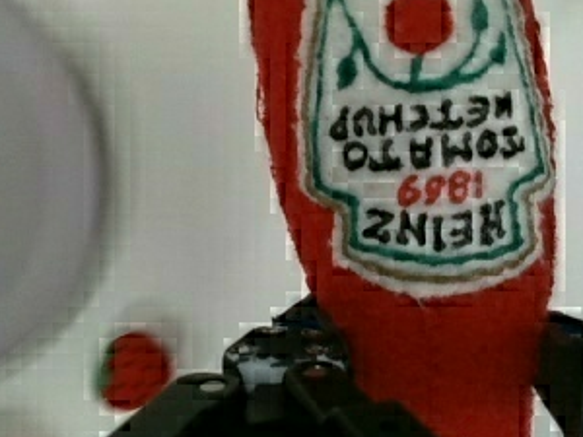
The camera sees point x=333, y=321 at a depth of 14.0 cm.
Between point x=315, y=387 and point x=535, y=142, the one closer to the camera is point x=315, y=387.
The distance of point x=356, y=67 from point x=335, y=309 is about 5.6 cm.
